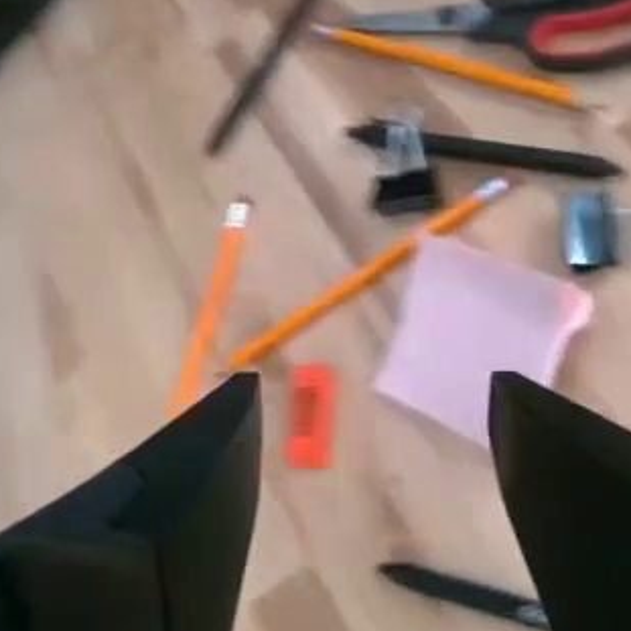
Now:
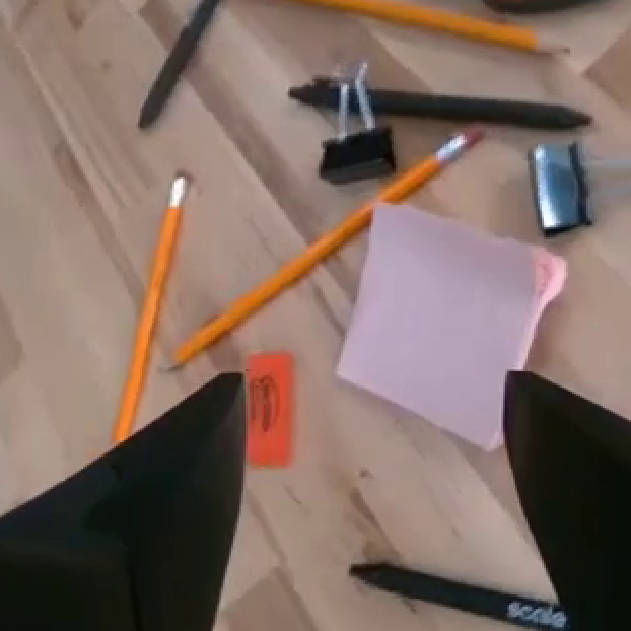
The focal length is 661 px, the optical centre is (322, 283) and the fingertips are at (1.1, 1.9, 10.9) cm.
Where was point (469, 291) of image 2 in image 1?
[500, 318]
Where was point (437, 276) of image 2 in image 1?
[473, 303]
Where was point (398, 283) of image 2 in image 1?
[437, 307]
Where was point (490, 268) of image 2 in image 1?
[520, 298]
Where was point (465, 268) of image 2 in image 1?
[499, 297]
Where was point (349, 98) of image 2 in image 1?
[402, 139]
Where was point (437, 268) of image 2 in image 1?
[473, 296]
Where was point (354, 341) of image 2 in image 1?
[393, 358]
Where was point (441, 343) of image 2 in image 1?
[473, 364]
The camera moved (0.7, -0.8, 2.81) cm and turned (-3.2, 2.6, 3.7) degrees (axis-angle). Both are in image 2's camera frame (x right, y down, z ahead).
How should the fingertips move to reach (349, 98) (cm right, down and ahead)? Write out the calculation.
In image 1: (402, 139)
Lens distortion: small, but the shift is too small to rely on once the turn is undone
Estimated depth ≈ 30.4 cm
Right of the camera = (x - centre x) * depth / focal length = (349 - 322) * 30.4 / 661 = 1.2 cm
Down from the camera = (y - centre y) * depth / focal length = (98 - 283) * 30.4 / 661 = -8.5 cm
Offset = (right, down, depth) - fingertips = (1.2, -8.5, 30.4) - (1.1, 1.9, 10.9) = (0.1, -10.4, 19.5) cm
Between the fingers? no
